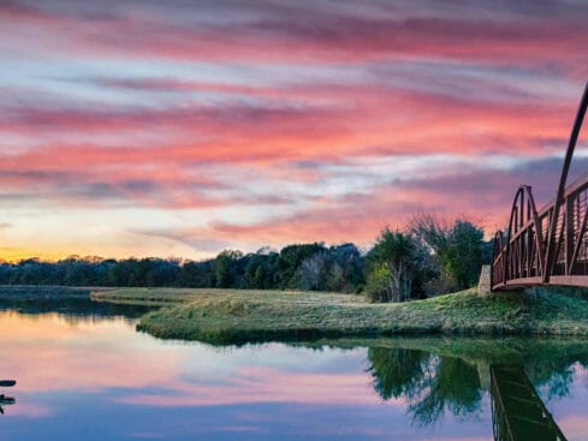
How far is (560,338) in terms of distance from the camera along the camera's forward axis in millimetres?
30565

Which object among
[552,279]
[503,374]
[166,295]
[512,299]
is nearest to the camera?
[552,279]

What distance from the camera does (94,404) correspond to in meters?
19.5

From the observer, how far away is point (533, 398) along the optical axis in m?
18.2

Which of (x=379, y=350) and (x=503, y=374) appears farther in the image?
(x=379, y=350)

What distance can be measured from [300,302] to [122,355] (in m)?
17.3

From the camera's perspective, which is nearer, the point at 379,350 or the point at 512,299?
the point at 379,350

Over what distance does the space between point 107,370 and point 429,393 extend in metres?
11.7

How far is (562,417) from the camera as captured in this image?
16.0 metres

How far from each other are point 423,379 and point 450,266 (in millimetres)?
28092

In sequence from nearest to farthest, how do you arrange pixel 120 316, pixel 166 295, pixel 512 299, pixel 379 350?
pixel 379 350, pixel 512 299, pixel 120 316, pixel 166 295

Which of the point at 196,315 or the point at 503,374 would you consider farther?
the point at 196,315

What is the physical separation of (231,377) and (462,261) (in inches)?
1210

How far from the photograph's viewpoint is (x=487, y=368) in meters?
23.4

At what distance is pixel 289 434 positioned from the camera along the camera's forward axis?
15195mm

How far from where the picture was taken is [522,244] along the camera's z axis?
2243 cm

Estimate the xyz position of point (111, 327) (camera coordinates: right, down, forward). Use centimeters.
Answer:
(-1011, 607, 4120)

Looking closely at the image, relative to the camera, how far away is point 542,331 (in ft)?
105

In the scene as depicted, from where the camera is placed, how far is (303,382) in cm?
2185

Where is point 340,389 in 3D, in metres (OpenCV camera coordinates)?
(1.45, 5.05, 20.51)

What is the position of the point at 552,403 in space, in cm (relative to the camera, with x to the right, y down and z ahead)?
(698, 496, 1775)

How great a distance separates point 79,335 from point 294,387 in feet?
64.2

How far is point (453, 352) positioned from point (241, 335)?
1098cm
